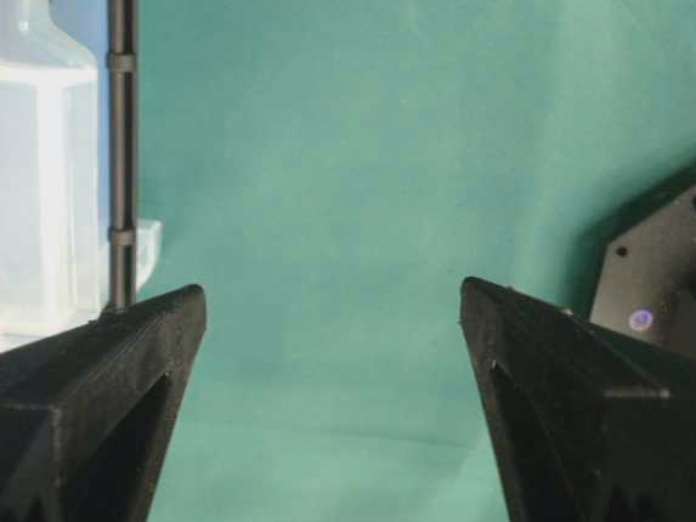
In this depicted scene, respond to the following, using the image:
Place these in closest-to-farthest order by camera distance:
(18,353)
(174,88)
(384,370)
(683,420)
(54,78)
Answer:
(683,420) < (18,353) < (54,78) < (174,88) < (384,370)

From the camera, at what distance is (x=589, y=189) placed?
37.2 centimetres

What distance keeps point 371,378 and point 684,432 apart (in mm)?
331

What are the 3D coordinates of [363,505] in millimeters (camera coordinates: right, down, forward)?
(9, 138, 444)

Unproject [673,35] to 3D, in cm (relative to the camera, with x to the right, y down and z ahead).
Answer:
(14.1, -9.8, 34.6)

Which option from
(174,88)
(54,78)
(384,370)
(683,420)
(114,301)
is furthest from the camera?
(384,370)

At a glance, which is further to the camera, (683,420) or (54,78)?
(54,78)

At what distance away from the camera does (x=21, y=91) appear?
0.640ft

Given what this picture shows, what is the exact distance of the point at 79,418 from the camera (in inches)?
4.01

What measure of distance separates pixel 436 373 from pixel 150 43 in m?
0.213

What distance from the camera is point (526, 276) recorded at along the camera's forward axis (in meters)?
0.389

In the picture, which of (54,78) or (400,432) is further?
(400,432)

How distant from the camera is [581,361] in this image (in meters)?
0.106

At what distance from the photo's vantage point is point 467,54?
350 mm

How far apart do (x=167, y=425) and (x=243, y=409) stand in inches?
11.14

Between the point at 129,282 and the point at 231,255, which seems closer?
the point at 129,282

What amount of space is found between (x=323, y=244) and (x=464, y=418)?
124 mm

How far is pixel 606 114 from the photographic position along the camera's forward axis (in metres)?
0.359

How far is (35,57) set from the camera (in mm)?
195

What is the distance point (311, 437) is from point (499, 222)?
0.506 ft

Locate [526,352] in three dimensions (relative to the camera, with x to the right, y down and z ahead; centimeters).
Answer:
(2.8, 1.4, 12.2)

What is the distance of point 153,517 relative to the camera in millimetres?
448

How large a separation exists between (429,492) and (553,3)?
10.34 inches
